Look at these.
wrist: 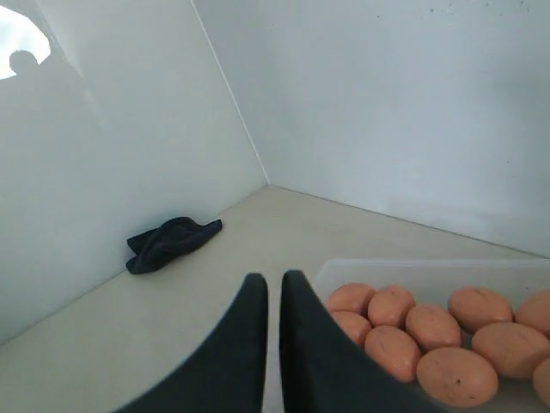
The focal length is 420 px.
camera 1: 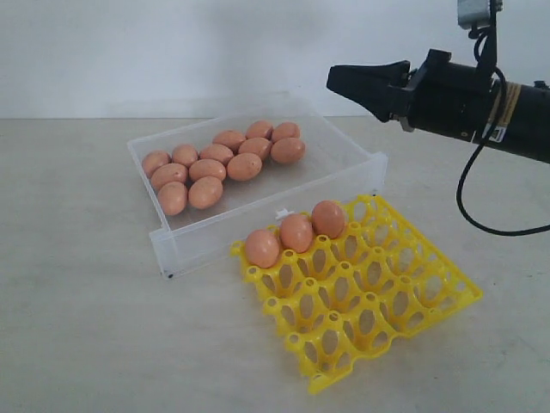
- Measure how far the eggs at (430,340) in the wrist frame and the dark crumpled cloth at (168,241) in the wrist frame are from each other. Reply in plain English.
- Straight-line distance, the eggs at (430,340) in the wrist frame to the dark crumpled cloth at (168,241) in the wrist frame: 0.605 m.
